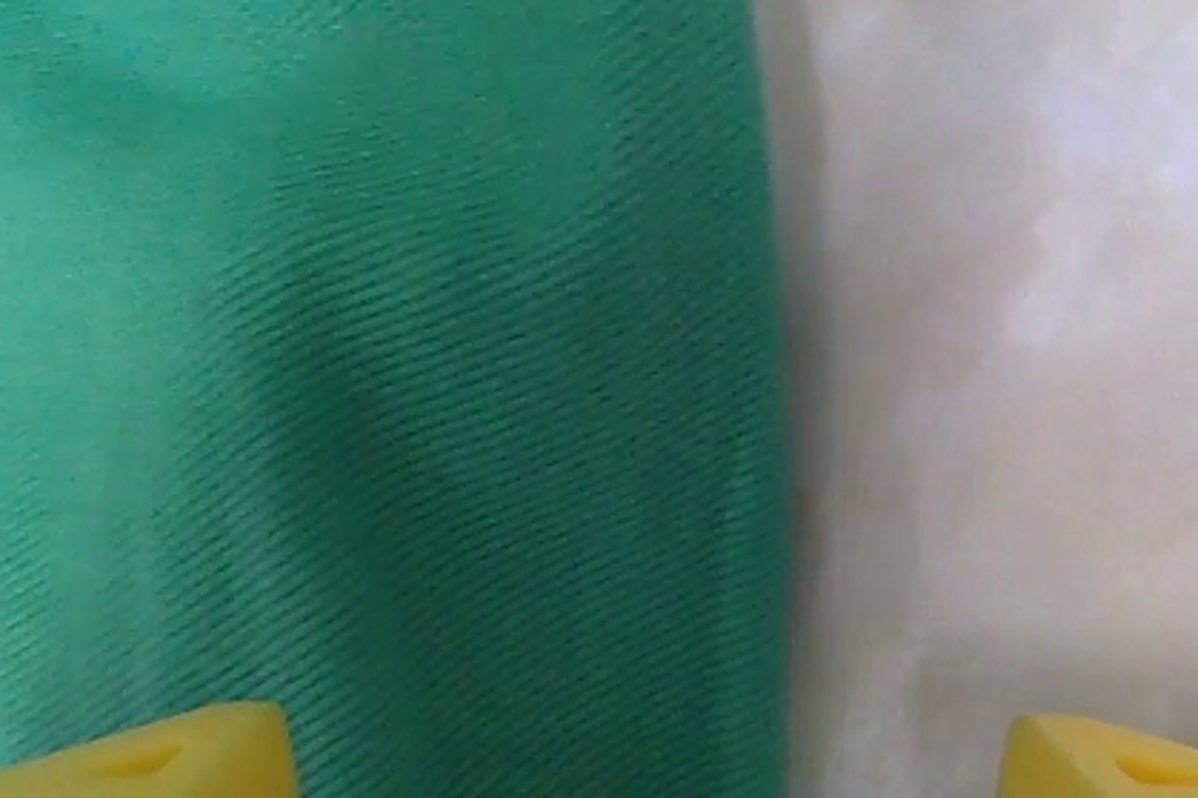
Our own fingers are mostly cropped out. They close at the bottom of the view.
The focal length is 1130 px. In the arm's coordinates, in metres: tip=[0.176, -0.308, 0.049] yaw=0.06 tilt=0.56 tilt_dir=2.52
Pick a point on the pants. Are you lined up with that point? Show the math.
Pants: pixel (258, 290)
Where the gripper would land: (769, 648)
Gap right in the picture ≈ -0.046 m
Gap up in the picture ≈ 0.039 m
Picture right, in the arm's axes = (cos(yaw), sin(yaw)) = (cos(0.06), sin(0.06)) = (0.998, 0.060)
Picture up, in the arm's axes = (-sin(yaw), cos(yaw)) = (-0.060, 0.998)
Move = gap right * picture right + gap up * picture up = -0.046 * (0.998, 0.060) + 0.039 * (-0.060, 0.998) = (-0.048, 0.036) m
Goal = tip + move = (0.176, -0.308) + (-0.048, 0.036) = (0.128, -0.272) m
Distance to move = sqrt((-0.048)^2 + 0.036^2) = 0.060 m
Lined up (within 0.02 m)? 0.060 >= 0.02, so no
